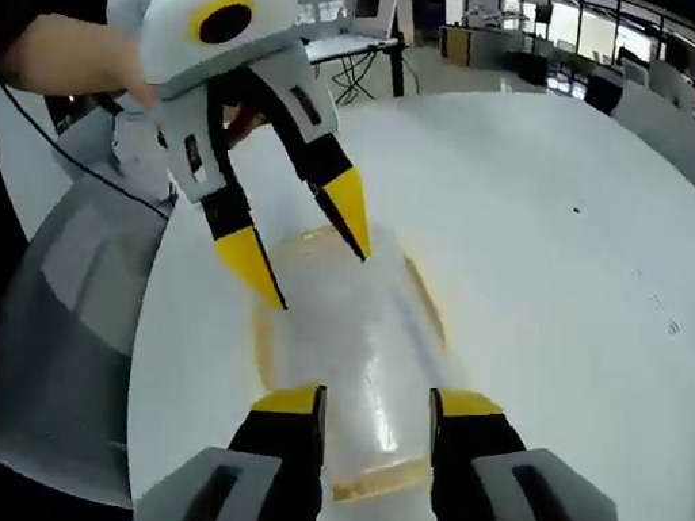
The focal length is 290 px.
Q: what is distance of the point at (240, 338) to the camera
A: around 25.3 cm
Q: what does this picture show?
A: two yellow-tipped grippers over a white table with a flat, see-through item that has yellowish edges.
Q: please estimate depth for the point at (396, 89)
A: around 77.6 cm
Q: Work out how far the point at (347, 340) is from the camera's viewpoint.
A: around 23.8 cm
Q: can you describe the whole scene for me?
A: a hand holds a white and black gripper with yellow tips over a white table, and another pair of yellow-tipped fingers reaches in from the bottom edge. on the table between them is a flat, shiny, clear-looking item with yellowish-tan edges. the background looks like an office or lab with desks and windows.
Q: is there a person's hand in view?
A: yes, at the upper left
